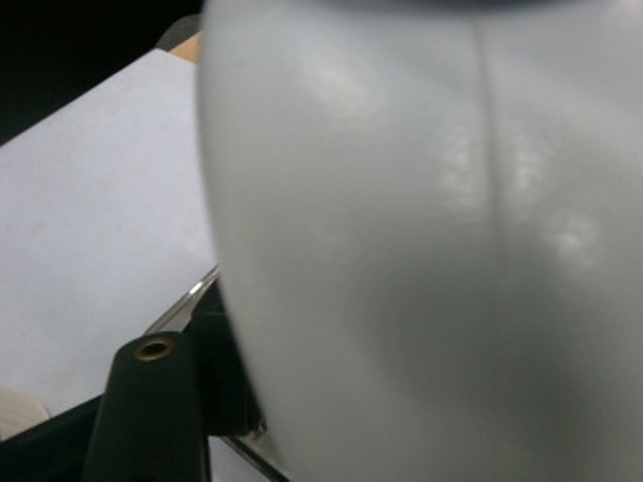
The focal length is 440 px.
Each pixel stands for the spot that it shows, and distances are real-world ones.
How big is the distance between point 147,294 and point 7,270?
3.65 inches

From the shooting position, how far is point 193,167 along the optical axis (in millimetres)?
317

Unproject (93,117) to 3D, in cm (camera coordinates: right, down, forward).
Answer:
(-17.7, -9.7, 35.7)

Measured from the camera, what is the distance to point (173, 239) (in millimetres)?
283

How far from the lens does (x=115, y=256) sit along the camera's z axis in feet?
0.917

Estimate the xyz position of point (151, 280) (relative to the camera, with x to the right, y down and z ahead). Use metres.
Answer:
(-0.099, 0.023, 0.267)

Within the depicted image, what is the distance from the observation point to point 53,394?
0.235m

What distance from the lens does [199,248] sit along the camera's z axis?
0.277 m

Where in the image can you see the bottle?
(459,250)

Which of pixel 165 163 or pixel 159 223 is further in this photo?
pixel 165 163

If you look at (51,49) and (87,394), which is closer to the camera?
(87,394)

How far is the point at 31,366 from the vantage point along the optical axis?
0.801ft

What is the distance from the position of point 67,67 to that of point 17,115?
17.3cm

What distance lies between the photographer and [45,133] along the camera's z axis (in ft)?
1.150

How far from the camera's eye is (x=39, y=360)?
246mm

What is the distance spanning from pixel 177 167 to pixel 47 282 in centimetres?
10.8

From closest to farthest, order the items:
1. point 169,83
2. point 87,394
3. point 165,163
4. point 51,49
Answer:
point 87,394 < point 165,163 < point 169,83 < point 51,49

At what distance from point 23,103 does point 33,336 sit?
1.066m
